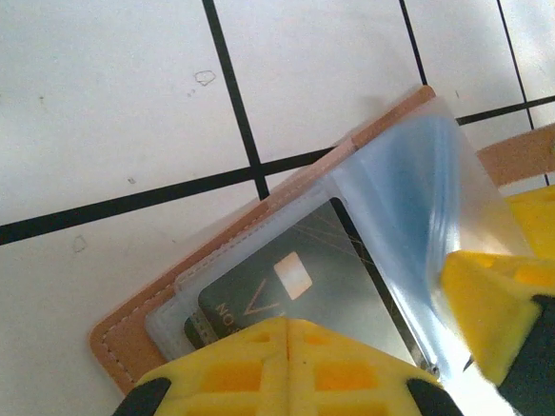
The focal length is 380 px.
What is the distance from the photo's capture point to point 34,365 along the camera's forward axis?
78 mm

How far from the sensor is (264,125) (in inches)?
4.61

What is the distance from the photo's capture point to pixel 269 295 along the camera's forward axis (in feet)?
0.327

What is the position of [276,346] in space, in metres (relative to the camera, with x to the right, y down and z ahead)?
(0.000, 0.028, 0.077)

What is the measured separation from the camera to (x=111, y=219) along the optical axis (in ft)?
0.294

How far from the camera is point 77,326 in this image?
83 mm

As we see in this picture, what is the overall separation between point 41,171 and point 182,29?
55mm

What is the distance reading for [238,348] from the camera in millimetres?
76

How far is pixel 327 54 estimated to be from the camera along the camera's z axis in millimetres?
136

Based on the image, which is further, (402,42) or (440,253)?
(402,42)

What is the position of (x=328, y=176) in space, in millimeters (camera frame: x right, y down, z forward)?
(17, -10, 124)

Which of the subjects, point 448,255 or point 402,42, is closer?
point 448,255

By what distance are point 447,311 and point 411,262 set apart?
2.3 centimetres

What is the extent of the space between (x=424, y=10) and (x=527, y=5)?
127 mm

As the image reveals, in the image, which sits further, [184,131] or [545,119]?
[545,119]

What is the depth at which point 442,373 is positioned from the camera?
0.442 ft

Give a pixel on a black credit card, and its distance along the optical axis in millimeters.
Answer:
[307,286], 106 millimeters
